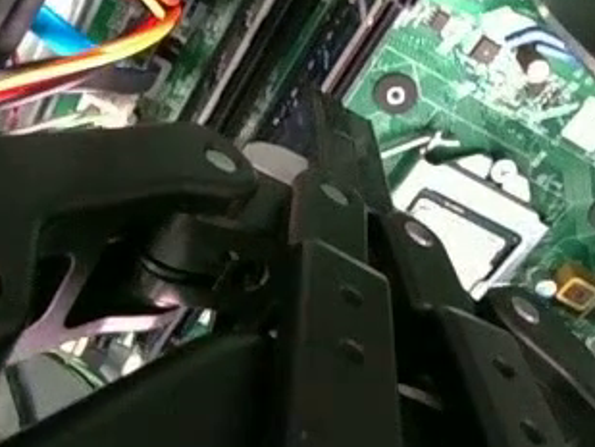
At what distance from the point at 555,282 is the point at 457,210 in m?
0.041

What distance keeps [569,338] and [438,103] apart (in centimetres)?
10.1

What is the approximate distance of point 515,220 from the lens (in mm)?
223

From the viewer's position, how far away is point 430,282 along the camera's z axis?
0.117 m

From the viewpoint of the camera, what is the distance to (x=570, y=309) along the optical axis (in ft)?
0.803

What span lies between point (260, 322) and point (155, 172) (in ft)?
0.083

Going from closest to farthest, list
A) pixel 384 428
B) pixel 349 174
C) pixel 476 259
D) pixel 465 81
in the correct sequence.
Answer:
pixel 384 428 < pixel 349 174 < pixel 465 81 < pixel 476 259

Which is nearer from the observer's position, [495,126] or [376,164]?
[376,164]

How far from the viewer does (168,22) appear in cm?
16.8

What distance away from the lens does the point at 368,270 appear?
0.329 feet

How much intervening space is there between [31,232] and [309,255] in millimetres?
33

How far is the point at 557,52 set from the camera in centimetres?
18.5

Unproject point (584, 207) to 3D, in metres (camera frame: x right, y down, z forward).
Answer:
(0.084, -0.005, 0.225)

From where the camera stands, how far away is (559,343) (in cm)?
11.8

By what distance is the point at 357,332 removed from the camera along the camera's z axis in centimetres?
8.7

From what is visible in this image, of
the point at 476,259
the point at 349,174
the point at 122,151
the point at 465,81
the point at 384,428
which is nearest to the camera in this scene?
the point at 384,428

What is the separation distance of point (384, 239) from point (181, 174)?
1.45 inches

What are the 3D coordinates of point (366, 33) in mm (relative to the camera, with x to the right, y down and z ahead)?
(18, -48, 193)

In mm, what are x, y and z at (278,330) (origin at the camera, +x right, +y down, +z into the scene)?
(-2, 12, 87)

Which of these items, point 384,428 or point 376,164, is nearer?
point 384,428

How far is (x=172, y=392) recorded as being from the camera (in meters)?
0.075

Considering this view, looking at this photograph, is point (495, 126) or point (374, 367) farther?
point (495, 126)
